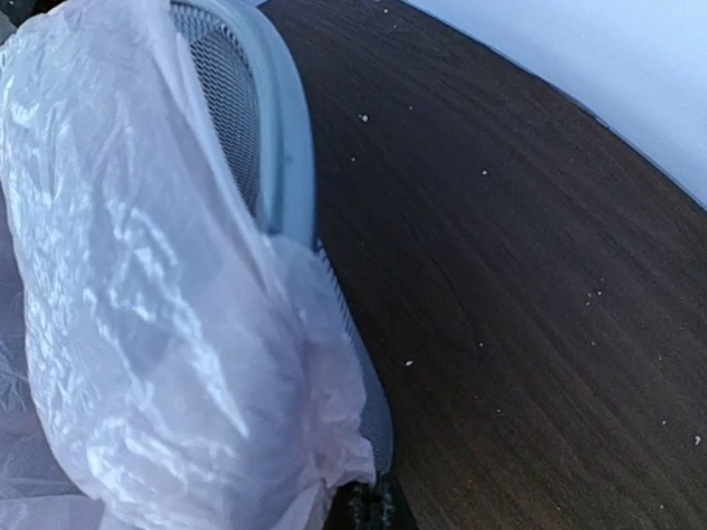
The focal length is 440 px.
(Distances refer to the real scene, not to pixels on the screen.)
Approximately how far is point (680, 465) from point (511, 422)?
133mm

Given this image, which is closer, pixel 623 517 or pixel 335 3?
pixel 623 517

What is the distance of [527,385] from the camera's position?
0.28 meters

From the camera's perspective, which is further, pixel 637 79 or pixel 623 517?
pixel 637 79

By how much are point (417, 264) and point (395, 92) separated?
0.20 meters

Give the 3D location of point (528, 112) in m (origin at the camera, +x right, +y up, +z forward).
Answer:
(0.171, 0.149, 0.391)

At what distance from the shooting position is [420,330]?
319 mm

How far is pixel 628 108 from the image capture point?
0.34 metres

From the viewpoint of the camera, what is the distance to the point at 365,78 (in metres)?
0.46

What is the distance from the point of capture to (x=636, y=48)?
0.946 feet

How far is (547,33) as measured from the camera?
37.0cm

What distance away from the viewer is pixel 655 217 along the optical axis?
31.2 centimetres

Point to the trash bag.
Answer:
[163, 324]

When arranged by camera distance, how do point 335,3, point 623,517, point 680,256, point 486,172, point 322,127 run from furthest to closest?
point 335,3 > point 322,127 > point 486,172 > point 680,256 > point 623,517

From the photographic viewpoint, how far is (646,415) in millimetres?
249

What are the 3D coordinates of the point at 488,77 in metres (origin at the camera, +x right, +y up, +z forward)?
(0.142, 0.199, 0.424)

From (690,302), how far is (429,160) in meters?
0.26

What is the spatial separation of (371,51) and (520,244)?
0.30 metres
